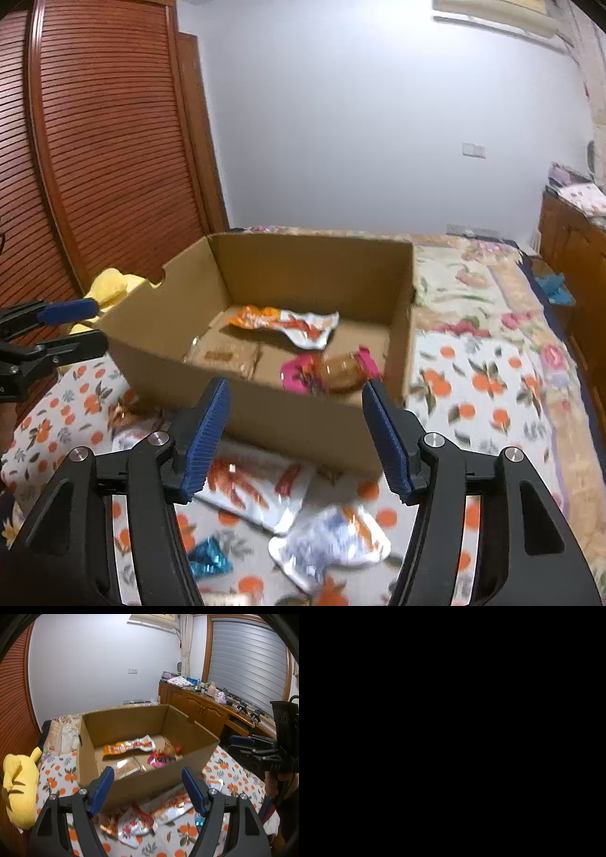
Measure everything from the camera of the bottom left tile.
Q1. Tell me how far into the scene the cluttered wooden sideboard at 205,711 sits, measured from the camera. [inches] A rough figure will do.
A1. The cluttered wooden sideboard at 205,711 sits about 55 inches away.

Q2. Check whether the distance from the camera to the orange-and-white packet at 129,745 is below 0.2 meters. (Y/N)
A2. N

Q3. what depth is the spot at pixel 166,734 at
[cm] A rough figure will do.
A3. Close to 44 centimeters.

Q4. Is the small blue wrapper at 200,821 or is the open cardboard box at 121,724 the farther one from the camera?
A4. The open cardboard box sits farther back.

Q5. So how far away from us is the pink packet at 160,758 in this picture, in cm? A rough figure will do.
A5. About 34 centimeters from the camera.

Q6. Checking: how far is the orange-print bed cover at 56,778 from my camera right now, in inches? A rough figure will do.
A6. The depth is 9 inches.

